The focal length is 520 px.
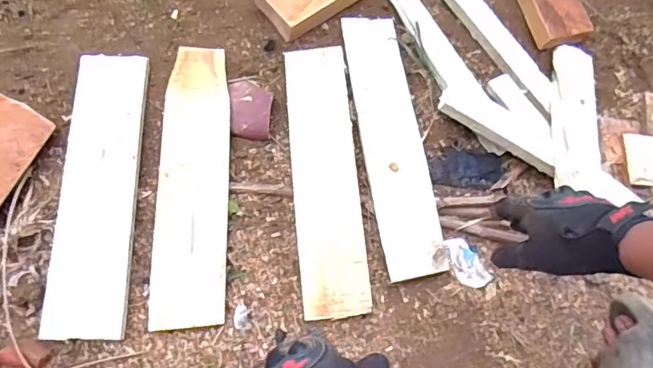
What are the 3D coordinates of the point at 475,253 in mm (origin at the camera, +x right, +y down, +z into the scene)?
(213, 99, 739)

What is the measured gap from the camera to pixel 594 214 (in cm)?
47.4

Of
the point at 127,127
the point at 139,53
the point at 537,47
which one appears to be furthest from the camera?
the point at 537,47

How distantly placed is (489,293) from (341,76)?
1.232 ft

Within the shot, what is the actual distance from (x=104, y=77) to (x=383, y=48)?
0.41 meters

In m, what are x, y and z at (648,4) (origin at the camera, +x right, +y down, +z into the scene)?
(0.616, -0.345, 0.987)

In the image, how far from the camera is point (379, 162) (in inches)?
28.91

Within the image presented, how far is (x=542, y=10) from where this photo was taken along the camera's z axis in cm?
89.3

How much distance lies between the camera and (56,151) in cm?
70.0

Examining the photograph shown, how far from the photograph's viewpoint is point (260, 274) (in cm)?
66.9

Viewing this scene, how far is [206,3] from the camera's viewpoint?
81.9 centimetres

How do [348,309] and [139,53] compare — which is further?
[139,53]

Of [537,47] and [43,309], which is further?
[537,47]

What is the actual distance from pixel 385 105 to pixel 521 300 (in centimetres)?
33.2

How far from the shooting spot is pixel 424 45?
82.6 cm

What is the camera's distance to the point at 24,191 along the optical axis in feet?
2.20

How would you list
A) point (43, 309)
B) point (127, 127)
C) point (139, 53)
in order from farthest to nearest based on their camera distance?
point (139, 53), point (127, 127), point (43, 309)

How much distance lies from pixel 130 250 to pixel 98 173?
113 millimetres

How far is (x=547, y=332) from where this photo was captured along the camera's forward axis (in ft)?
2.26

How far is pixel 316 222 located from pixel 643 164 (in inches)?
22.43

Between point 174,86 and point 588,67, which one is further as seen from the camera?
point 588,67

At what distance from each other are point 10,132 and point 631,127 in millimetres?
945

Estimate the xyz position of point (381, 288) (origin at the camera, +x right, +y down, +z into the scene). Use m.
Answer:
(0.073, 0.140, 0.692)
